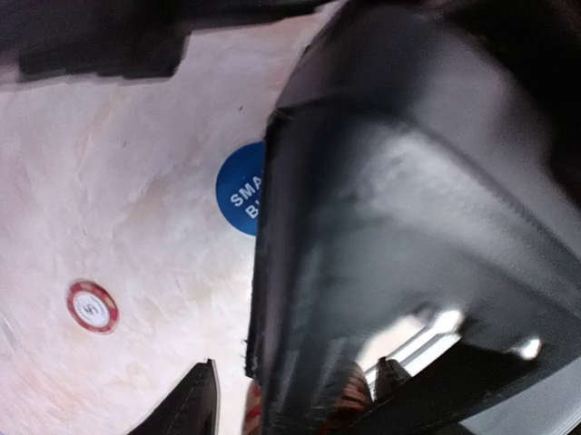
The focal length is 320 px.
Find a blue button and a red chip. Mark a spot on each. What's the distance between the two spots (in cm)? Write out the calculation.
Blue button: pixel (239, 180), depth ~ 15.7 cm
Red chip: pixel (92, 305), depth ~ 17.6 cm
Difference across the image ~ 12.8 cm
Depth difference = 17.6 - 15.7 = 1.9 cm
Distance = sqrt(difference across the image**2 + depth difference**2) = sqrt(12.8**2 + 1.9**2) = 12.9 cm
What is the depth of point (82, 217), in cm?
15.7
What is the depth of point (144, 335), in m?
0.19
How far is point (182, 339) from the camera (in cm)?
18.9
